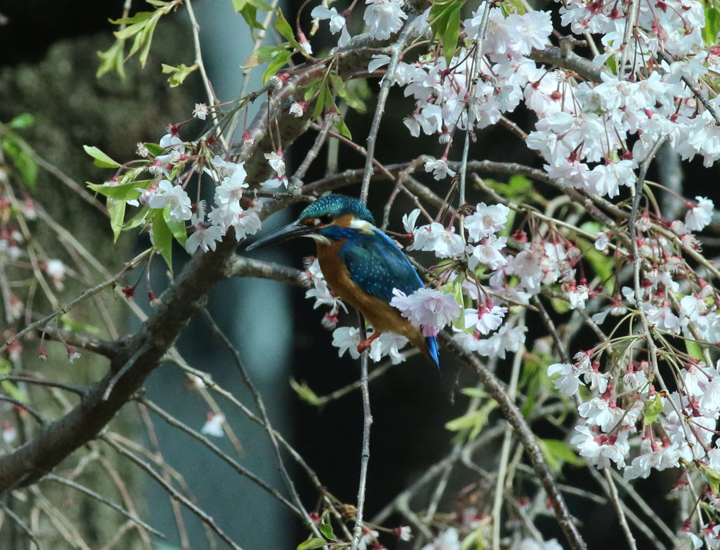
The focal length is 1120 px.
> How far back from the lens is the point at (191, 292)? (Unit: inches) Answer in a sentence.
The camera is 24.2 inches from the point at (191, 292).
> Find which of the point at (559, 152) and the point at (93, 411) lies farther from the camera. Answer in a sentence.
The point at (93, 411) lies farther out.
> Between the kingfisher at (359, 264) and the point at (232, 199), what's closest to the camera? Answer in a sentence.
The point at (232, 199) is closest.
